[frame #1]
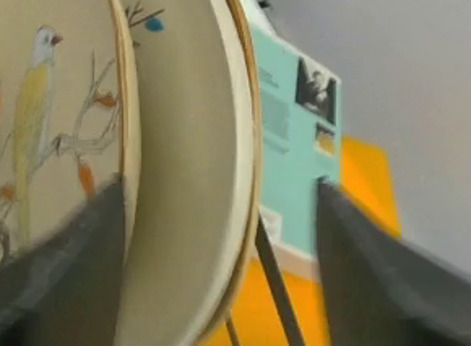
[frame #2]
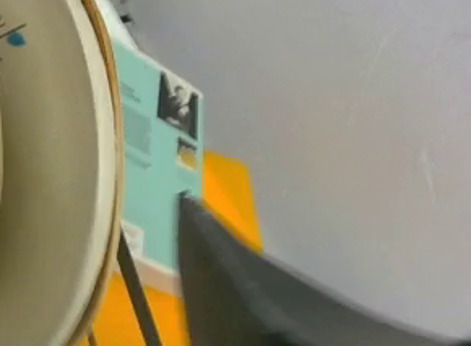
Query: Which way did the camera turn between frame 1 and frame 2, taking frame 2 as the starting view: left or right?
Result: left
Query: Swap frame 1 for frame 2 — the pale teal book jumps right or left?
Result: left
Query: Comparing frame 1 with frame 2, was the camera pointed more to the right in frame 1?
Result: no
